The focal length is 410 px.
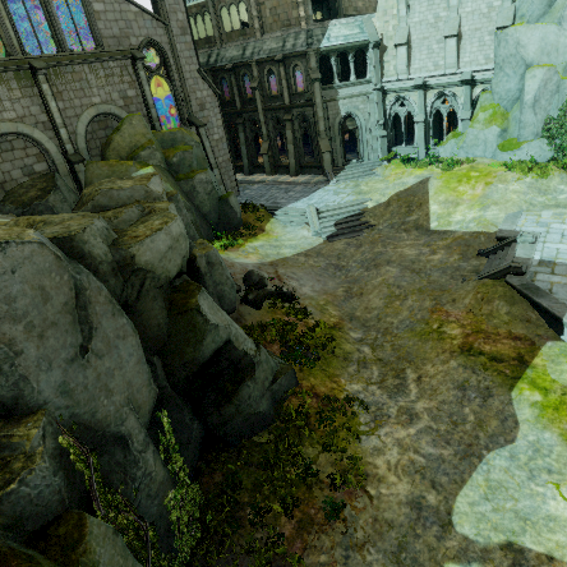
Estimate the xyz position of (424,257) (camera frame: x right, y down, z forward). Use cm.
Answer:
(708, -135, 2000)

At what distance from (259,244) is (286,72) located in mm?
15194

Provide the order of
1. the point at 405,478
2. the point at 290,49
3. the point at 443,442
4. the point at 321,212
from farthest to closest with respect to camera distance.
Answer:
the point at 290,49
the point at 321,212
the point at 443,442
the point at 405,478

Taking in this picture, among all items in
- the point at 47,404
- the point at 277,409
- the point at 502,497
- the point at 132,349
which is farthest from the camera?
the point at 277,409

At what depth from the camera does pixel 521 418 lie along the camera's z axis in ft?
37.8

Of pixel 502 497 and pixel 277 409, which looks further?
pixel 277 409

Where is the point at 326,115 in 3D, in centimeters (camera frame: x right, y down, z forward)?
(330, -1282, 3016)

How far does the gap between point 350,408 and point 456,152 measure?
2274cm

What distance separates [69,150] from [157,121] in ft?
19.1

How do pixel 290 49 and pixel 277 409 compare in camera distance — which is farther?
pixel 290 49

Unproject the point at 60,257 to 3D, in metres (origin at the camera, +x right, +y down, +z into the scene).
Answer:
(-4.07, -0.51, 7.72)

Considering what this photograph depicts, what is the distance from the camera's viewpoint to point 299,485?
11.1 m

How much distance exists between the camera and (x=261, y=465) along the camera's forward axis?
11685mm

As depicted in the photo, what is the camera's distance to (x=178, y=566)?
976cm

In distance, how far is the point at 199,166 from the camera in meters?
24.6

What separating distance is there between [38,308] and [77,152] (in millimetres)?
17359

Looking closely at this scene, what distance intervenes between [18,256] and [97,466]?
12.9 feet

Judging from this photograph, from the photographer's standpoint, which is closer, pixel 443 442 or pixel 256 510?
pixel 256 510

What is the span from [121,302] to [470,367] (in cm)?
1079

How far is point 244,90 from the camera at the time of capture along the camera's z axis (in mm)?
33045

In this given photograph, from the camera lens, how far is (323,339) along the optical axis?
16064mm

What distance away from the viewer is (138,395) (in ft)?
30.5

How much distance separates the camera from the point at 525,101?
74.2 feet
